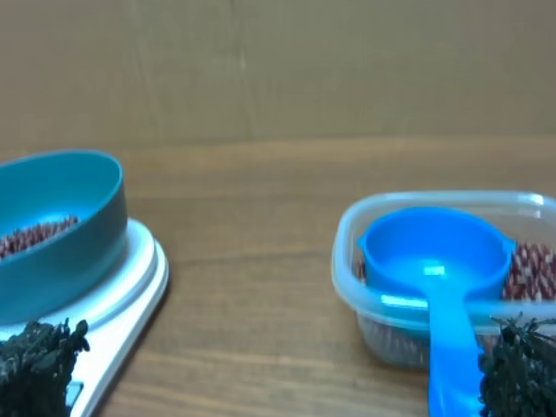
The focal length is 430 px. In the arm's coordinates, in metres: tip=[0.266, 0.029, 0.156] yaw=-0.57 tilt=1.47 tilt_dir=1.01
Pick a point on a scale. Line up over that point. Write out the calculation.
Scale: at (117, 307)
Spot straight below the gripper: below the image
Error right in the image ≈ -0.138 m
Error up in the image ≈ 0.160 m
Image right, in the arm's axes = (cos(yaw), sin(yaw)) = (cos(-0.57), sin(-0.57)) = (0.842, -0.540)
Image up, in the arm's axes = (-sin(yaw), cos(yaw)) = (0.540, 0.842)
Move = error right × image right + error up × image up = -0.138 × (0.842, -0.540) + 0.160 × (0.540, 0.842) = (-0.030, 0.209) m
Goal = tip + move = (0.266, 0.029) + (-0.030, 0.209) = (0.236, 0.238) m
Distance to move = √((-0.030)² + 0.209²) = 0.211 m
Lined up before moving (within 0.02 m)? 0.211 ≥ 0.02, so no
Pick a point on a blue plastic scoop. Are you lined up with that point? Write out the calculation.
Blue plastic scoop: at (438, 254)
Spot straight below the gripper: below the image
Error right in the image ≈ 0.094 m
Error up in the image ≈ 0.177 m
Image right, in the arm's axes = (cos(yaw), sin(yaw)) = (cos(-0.57), sin(-0.57)) = (0.842, -0.540)
Image up, in the arm's axes = (-sin(yaw), cos(yaw)) = (0.540, 0.842)
Move = error right × image right + error up × image up = 0.094 × (0.842, -0.540) + 0.177 × (0.540, 0.842) = (0.175, 0.098) m
Goal = tip + move = (0.266, 0.029) + (0.175, 0.098) = (0.441, 0.127) m
Distance to move = √(0.175² + 0.098²) = 0.201 m
Lined up (within 0.02 m)? 0.201 ≥ 0.02, so no
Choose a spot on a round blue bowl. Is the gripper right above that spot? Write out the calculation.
Round blue bowl: at (52, 186)
Spot straight below the gripper: below the image
Error right in the image ≈ -0.225 m
Error up in the image ≈ 0.271 m
Image right, in the arm's axes = (cos(yaw), sin(yaw)) = (cos(-0.57), sin(-0.57)) = (0.842, -0.540)
Image up, in the arm's axes = (-sin(yaw), cos(yaw)) = (0.540, 0.842)
Move = error right × image right + error up × image up = -0.225 × (0.842, -0.540) + 0.271 × (0.540, 0.842) = (-0.043, 0.350) m
Goal = tip + move = (0.266, 0.029) + (-0.043, 0.350) = (0.223, 0.379) m
Distance to move = √((-0.043)² + 0.350²) = 0.353 m
Lined up (within 0.02 m)? 0.353 ≥ 0.02, so no
